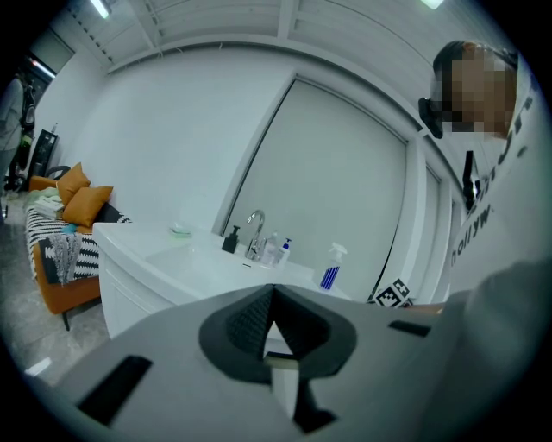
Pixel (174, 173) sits 69.8 centimetres from the camera.
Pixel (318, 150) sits 97.6 centimetres from the camera.
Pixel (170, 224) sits 63.7 centimetres from the camera.
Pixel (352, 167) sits 100.7 centimetres from the camera.
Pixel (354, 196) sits 100.8 centimetres from the camera.
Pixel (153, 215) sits 68.3 centimetres from the camera.
